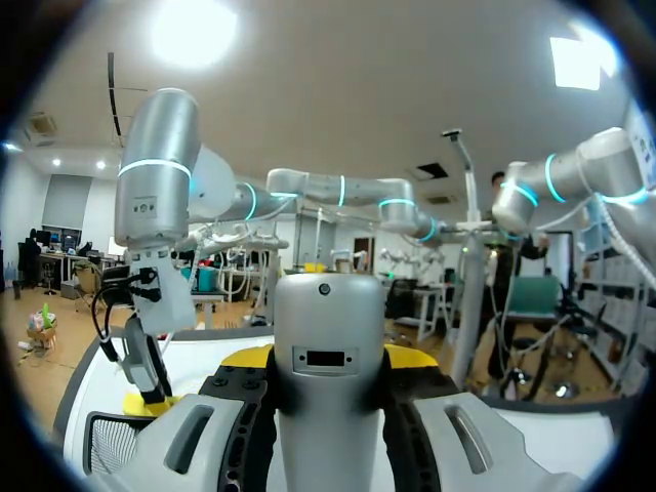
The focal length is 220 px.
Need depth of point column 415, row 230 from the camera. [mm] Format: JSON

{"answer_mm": 740}

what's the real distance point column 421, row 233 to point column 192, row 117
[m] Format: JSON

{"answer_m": 0.82}

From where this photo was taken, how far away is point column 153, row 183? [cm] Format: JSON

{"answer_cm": 15}

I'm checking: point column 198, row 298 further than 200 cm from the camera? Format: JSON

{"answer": false}

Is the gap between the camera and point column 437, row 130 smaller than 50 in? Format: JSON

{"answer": false}

